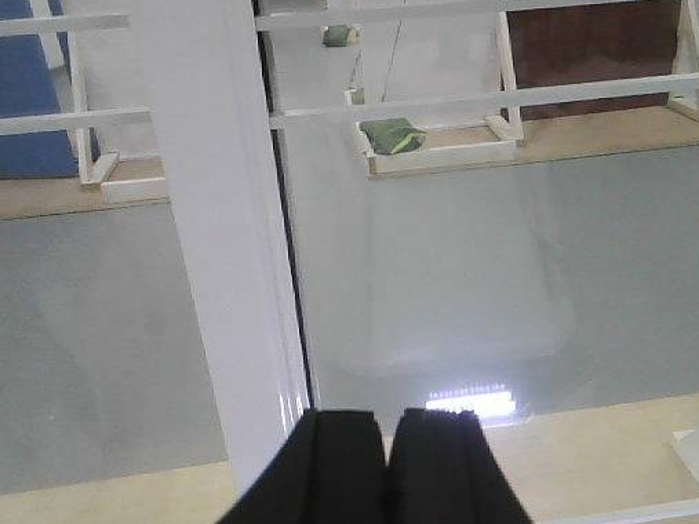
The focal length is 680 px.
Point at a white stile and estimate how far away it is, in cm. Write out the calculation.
Position in the image: (221, 258)
Opposite edges: (180, 238), (282, 223)
Span in pixels = √((282 - 180)² + (238 - 223)²) = 103 px
Real span ≈ 7.8 cm
Depth = focal length × real span / span in pixels = 680 × 7.8 / 103 = 51.5 cm
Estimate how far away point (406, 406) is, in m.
0.66
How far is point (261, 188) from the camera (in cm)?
49.6
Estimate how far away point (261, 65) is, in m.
0.46
